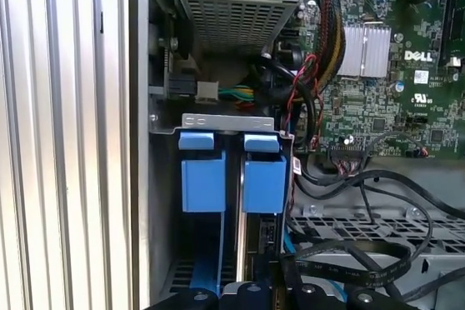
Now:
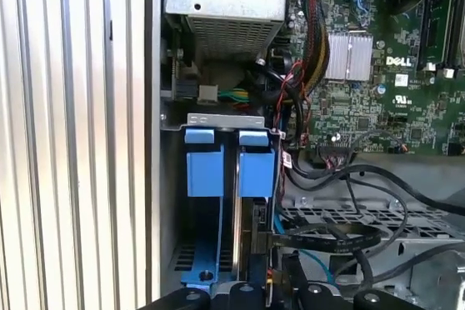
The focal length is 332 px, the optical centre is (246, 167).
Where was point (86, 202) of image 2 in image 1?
[75, 211]
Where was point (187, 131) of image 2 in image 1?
[182, 134]
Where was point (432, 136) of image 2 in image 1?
[454, 138]
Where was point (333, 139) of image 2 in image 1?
[346, 142]
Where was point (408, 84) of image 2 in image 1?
[429, 81]
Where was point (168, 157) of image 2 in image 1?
[160, 165]
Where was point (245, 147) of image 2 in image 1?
[251, 153]
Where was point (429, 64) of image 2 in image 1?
[453, 59]
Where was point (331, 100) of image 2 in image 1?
[343, 99]
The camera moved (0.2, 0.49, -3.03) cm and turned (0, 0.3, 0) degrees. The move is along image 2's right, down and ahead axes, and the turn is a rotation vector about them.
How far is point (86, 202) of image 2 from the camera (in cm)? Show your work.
Same point in image 1: (75, 211)
Lens distortion: small
Without the rotation = (75, 211) rotated by (0, -0.3, 0) degrees = (73, 211)
Parallax in x = 73 − 86 = -13 px
Pixels from centre = 73 − 246 = -173 px
Depth = (focal length × move right − pixels from centre × move ahead) ÷ parallax = (332 × 0.2 − (-173) × (-3.03)) ÷ (-13) = (66.4 − 524.19) ÷ (-13) = -457.79 ÷ (-13) = 35.2 cm
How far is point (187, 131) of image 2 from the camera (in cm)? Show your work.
Same point in image 1: (182, 134)
Lens distortion: small
Without the rotation = (182, 134) rotated by (0, -0.3, 0) degrees = (180, 134)
Parallax in x = 180 − 187 = -7 px, too small to triangulate
Depth by eye ≈ 18.6 cm
